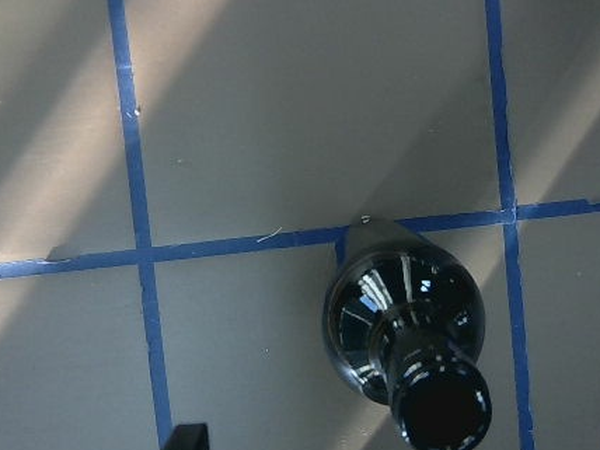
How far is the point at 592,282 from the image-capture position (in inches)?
16.70

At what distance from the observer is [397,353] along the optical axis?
0.219 m

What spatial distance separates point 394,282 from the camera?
10.32 inches

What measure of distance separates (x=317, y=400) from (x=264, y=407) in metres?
0.036

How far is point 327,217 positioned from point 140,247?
0.400ft

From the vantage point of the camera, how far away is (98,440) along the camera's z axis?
1.456 feet

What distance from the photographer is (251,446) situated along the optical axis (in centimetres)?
44.1

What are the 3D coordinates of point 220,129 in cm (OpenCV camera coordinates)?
(-5.1, -6.2, 42.2)

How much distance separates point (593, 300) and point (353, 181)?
18.1cm

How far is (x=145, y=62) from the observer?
42.0 cm

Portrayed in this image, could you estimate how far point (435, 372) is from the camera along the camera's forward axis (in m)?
0.189

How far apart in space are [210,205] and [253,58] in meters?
0.099

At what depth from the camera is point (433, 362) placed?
19.3 cm

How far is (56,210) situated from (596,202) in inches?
13.92

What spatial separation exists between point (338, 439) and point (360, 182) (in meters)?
0.172

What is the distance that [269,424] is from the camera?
44.0 centimetres

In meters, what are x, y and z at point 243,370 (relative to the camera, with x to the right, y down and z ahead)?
(-0.037, 0.096, 0.437)

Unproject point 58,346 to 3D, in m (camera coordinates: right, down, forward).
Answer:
(-0.156, 0.079, 0.439)
